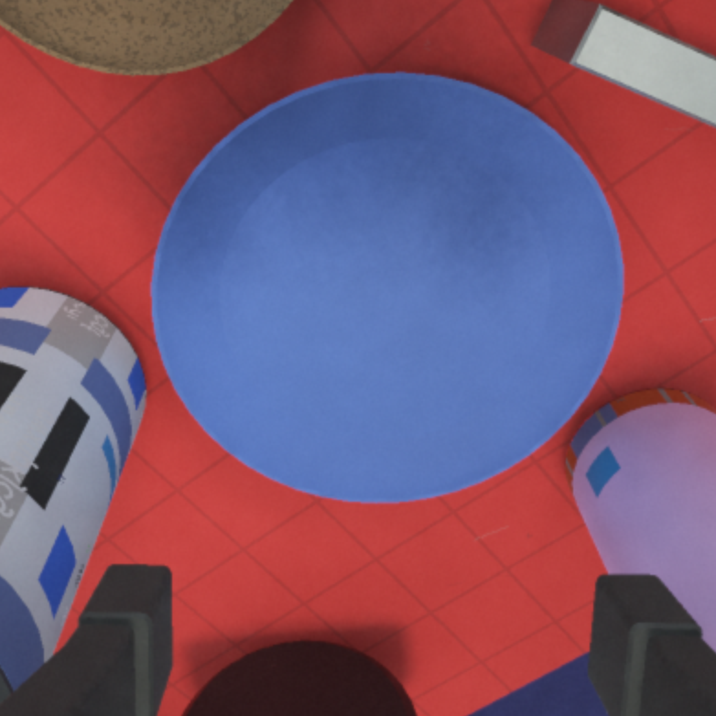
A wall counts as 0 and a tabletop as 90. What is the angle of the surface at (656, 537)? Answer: 0 degrees.
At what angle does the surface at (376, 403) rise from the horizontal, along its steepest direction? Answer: 0 degrees.
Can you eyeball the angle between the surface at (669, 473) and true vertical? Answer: 0 degrees.
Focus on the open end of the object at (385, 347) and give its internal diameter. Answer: 13.2 cm.
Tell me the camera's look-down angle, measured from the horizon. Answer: 61 degrees.
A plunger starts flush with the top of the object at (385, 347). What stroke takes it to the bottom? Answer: 0.9 cm.
